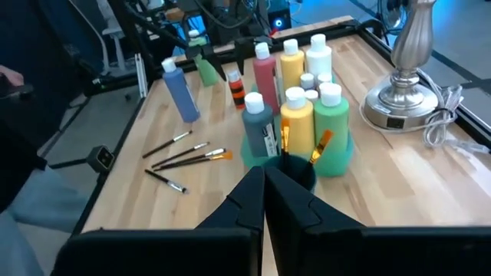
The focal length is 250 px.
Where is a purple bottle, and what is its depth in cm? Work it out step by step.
Position in the image: (173, 76)
Edges: (165, 59), (194, 121)
Size in pixels = sqrt((194 - 165)**2 + (121 - 59)**2) = 68 px
Real size ~ 16.9 cm
Depth = focal length * real size / size in pixels = 250 * 16.9 / 68 = 62.1 cm
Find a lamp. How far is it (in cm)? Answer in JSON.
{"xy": [401, 103], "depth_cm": 46.6}
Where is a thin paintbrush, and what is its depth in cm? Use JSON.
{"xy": [200, 146], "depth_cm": 57.2}
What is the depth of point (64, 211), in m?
0.927
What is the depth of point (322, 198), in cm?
40.7
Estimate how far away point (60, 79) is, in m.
2.828
